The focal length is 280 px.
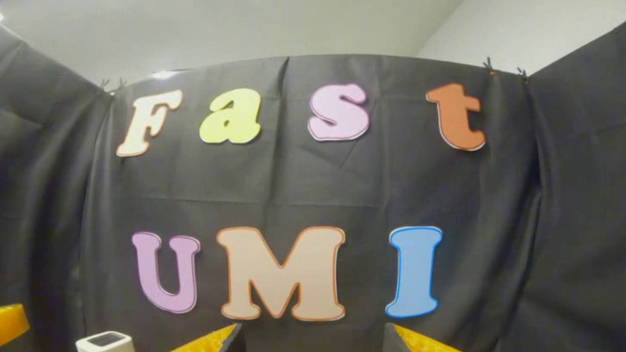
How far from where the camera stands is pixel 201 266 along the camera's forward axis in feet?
2.460

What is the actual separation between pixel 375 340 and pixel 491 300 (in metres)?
0.396

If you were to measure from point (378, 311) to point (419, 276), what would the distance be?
165 mm

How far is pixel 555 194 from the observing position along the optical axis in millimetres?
617

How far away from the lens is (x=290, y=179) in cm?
81.0

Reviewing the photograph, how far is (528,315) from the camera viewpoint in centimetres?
55.7

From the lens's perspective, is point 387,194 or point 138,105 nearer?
point 387,194

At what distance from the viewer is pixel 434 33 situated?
5.712ft

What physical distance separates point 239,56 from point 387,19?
1.157 m

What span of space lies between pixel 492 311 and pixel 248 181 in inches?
35.64

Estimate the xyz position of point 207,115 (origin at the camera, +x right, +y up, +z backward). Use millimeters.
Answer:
(-361, 246, -897)

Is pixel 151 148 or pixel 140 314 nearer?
pixel 140 314

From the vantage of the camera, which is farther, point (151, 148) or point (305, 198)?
point (151, 148)

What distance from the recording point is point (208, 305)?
0.716m

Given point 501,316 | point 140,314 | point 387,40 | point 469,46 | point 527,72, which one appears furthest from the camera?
point 387,40

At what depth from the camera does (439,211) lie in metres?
0.749

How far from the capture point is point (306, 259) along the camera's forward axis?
740 millimetres

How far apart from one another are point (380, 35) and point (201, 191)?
1.887 m

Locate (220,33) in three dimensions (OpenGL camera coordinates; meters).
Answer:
(-0.684, 1.239, -1.738)

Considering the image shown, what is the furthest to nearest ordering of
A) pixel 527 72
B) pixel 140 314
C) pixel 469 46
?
pixel 469 46, pixel 527 72, pixel 140 314

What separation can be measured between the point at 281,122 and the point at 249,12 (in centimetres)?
139.2

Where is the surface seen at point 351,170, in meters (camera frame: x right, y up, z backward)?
(0.113, 0.018, -0.803)

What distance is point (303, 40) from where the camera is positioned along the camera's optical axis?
1.914 metres
